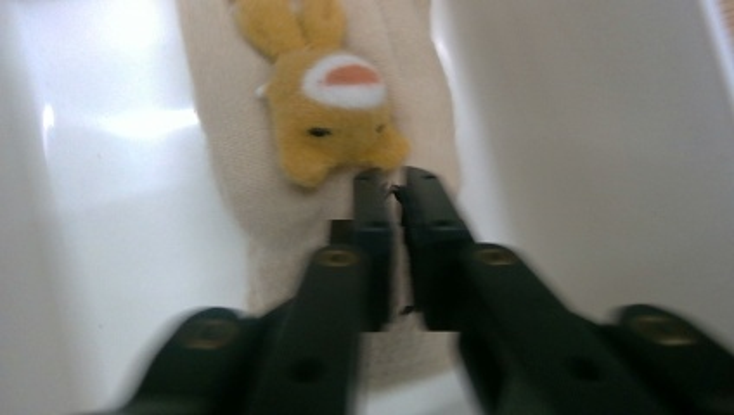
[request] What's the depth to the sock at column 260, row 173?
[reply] I'd estimate 5.0 inches.
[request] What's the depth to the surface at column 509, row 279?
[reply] I'd estimate 2.8 inches.
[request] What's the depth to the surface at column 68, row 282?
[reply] I'd estimate 5.5 inches.
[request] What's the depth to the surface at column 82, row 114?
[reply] I'd estimate 5.8 inches.
